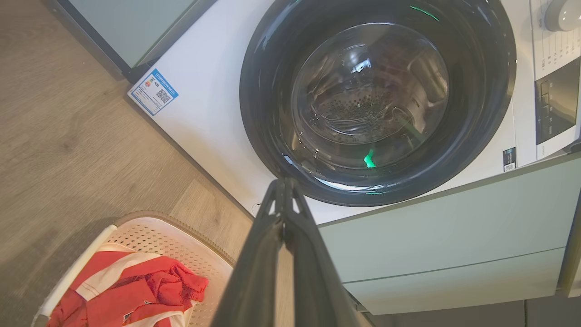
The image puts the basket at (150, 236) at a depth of 37.6 cm.
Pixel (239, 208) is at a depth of 73.3 cm.
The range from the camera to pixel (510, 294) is 92.8 cm.
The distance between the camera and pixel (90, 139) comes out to 44.5 cm.
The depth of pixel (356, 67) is 41.6 cm.
